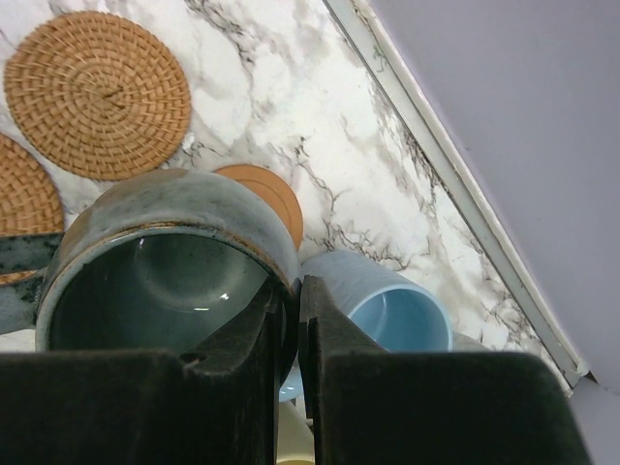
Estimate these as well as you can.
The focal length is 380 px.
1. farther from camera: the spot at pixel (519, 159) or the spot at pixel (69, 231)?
The spot at pixel (519, 159), it's more distant.
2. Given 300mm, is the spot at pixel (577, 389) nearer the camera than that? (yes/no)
no
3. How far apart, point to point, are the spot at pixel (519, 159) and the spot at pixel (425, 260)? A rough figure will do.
Somewhere around 115mm.
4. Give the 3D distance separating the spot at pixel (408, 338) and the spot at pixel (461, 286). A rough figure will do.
The distance is about 118mm.
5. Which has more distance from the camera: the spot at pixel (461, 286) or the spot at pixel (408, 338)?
The spot at pixel (461, 286) sits farther back.
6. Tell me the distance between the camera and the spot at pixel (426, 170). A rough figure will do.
About 339mm.
